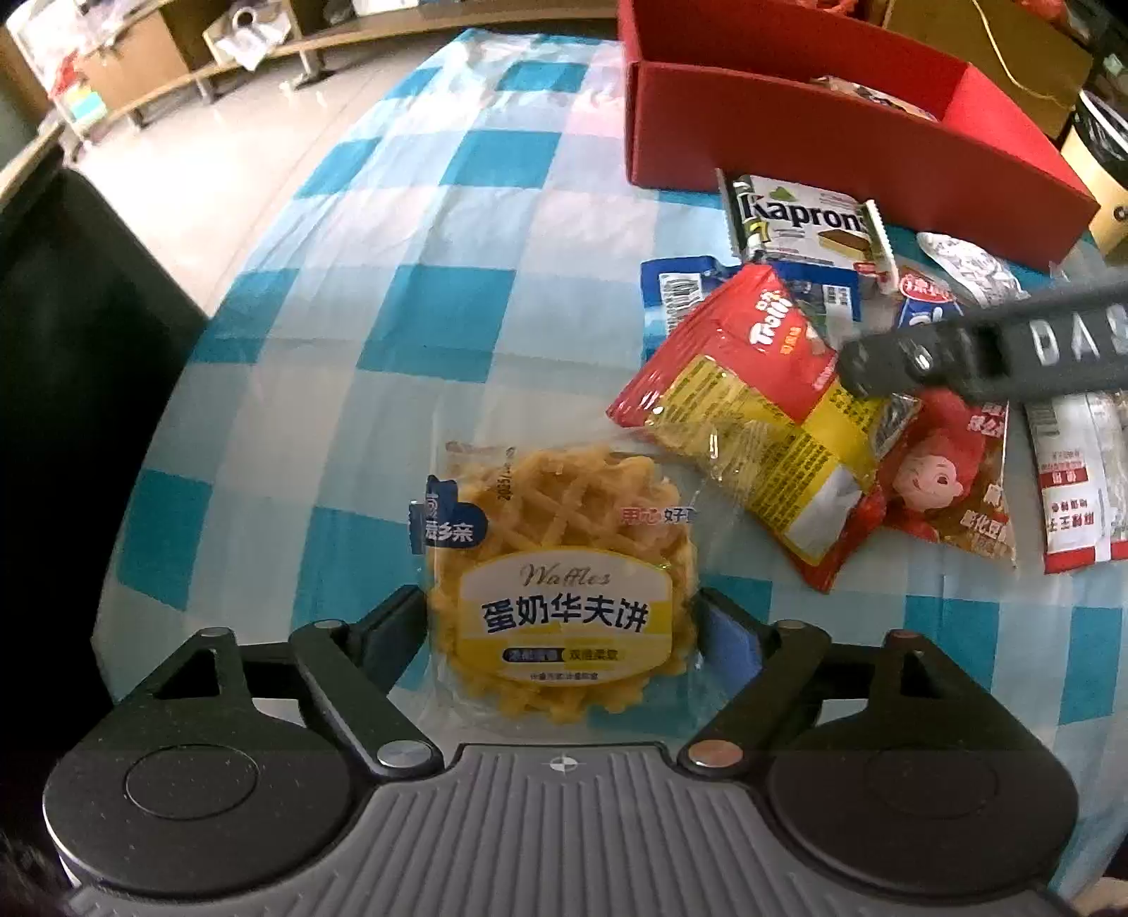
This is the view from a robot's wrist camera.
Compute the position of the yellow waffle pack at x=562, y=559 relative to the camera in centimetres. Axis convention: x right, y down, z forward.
(0.0, 1.9, 12.0)
